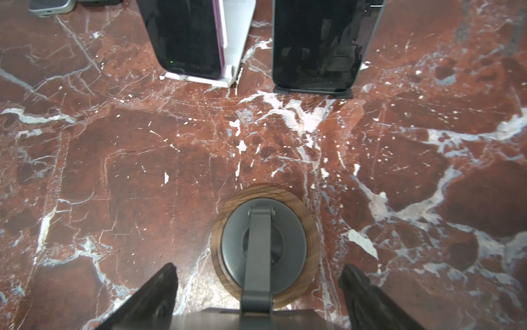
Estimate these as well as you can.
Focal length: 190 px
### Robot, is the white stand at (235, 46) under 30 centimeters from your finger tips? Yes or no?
yes

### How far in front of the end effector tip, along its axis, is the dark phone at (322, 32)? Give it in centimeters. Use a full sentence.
To be level with the dark phone at (322, 32), the gripper must still advance 9.8 centimeters.

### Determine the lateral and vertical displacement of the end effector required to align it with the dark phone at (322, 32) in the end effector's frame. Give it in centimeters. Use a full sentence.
The sideways and vertical offset from the gripper's axis to the dark phone at (322, 32) is 5.0 centimeters right and 10.8 centimeters up.

